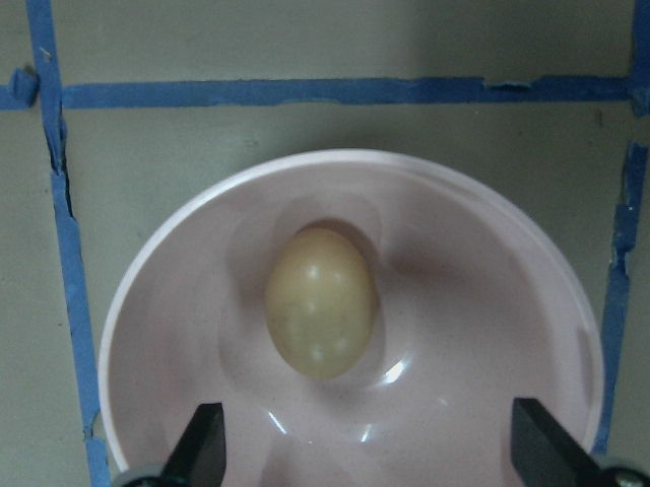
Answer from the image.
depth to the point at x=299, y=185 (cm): 16
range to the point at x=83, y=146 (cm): 19
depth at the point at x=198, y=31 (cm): 18
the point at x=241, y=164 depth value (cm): 20
